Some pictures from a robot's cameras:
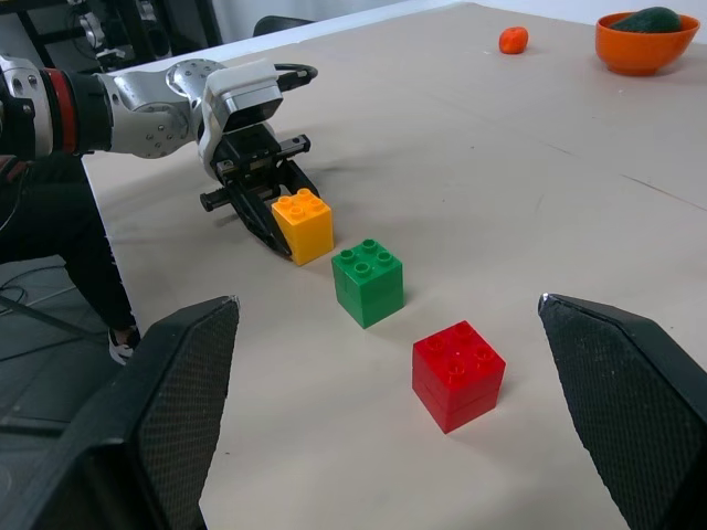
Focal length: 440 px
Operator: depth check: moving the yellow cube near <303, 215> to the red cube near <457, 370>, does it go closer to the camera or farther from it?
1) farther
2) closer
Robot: 2
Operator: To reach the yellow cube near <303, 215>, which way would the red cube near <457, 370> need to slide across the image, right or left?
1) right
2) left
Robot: 2
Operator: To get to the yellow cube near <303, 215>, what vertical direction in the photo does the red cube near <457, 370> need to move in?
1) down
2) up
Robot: 2
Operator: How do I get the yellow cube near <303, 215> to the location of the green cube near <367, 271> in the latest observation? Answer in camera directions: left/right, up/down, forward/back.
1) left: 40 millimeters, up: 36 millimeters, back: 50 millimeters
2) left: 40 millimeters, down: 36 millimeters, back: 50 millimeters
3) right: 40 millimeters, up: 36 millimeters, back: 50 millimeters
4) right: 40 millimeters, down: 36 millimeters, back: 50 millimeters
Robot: 4
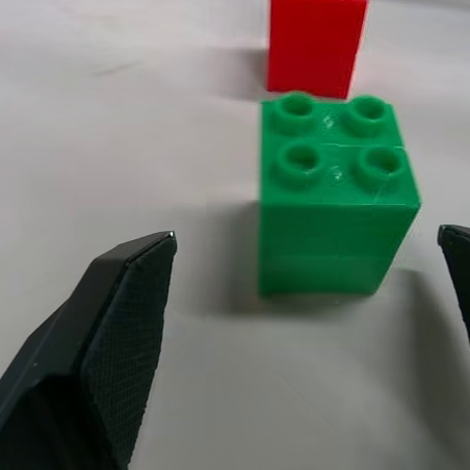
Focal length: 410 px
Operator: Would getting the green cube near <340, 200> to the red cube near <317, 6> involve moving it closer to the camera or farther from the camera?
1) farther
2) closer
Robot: 1
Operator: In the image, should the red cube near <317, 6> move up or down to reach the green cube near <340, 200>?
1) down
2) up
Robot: 1
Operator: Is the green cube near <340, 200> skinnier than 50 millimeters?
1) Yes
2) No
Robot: 1
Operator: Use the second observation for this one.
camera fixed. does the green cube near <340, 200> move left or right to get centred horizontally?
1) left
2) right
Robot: 1
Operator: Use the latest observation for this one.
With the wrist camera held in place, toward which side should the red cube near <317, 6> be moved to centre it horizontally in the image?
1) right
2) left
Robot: 2
